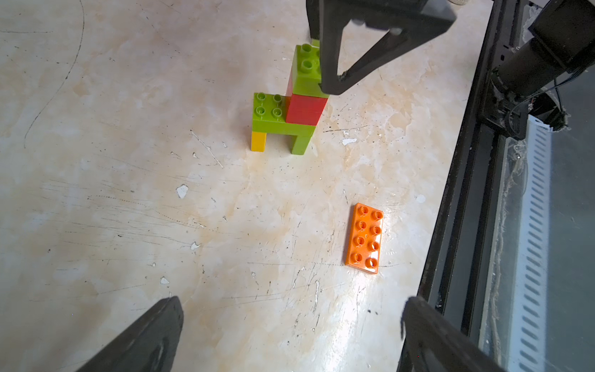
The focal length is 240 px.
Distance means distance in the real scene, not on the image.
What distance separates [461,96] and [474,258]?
238 millimetres

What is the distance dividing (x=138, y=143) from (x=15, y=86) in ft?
0.488

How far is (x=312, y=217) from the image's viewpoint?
0.263m

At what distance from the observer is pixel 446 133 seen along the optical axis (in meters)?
0.347

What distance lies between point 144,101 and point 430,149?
1.196 ft

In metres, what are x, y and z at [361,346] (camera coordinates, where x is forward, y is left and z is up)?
(0.228, -0.058, -0.137)

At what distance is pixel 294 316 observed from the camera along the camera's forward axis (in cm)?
22.5

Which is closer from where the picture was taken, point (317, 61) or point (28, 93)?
point (317, 61)

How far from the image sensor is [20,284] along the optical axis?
0.190m

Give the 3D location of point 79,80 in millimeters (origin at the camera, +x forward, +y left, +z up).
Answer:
(262, 253, 114)

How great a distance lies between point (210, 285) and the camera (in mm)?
220

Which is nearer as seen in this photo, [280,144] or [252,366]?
[252,366]

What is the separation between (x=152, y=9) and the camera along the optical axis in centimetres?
32.2

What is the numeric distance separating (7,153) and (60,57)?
0.400ft

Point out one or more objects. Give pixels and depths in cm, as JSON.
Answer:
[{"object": "long orange eight-stud brick", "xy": [365, 236], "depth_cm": 25.7}]

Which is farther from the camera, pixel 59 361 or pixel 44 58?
pixel 44 58

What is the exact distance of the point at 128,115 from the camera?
26.0cm

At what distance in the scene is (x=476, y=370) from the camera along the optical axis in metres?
0.065
